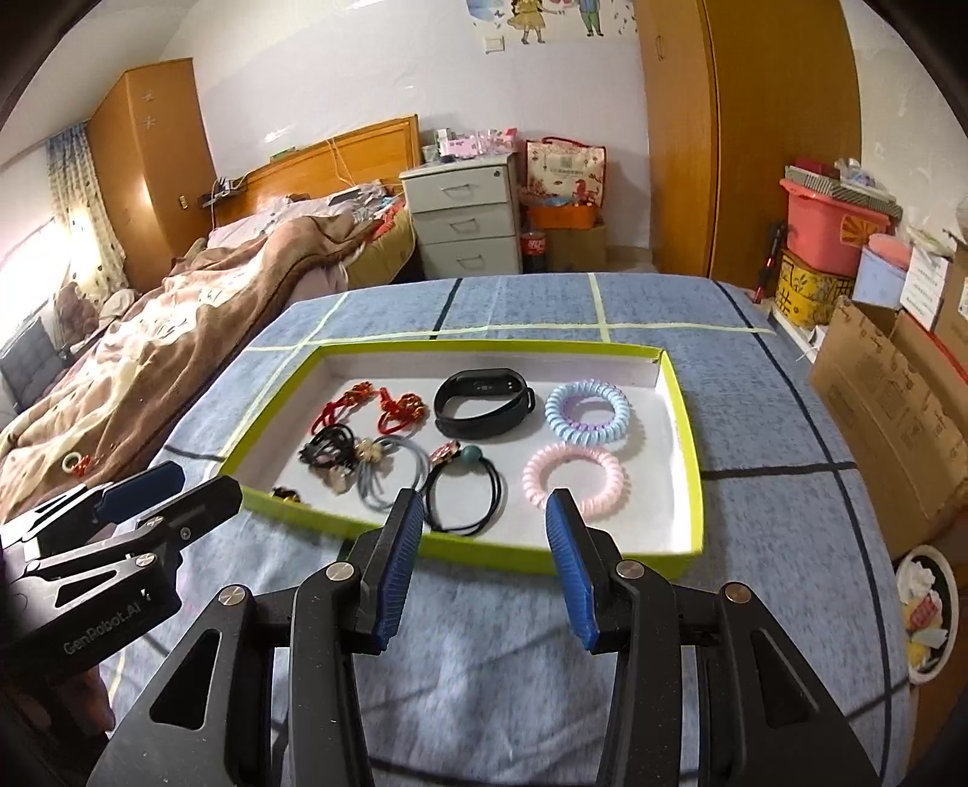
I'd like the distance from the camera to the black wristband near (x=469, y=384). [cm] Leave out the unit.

25.8

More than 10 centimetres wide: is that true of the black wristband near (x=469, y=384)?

no

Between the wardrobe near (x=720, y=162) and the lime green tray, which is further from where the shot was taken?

wardrobe

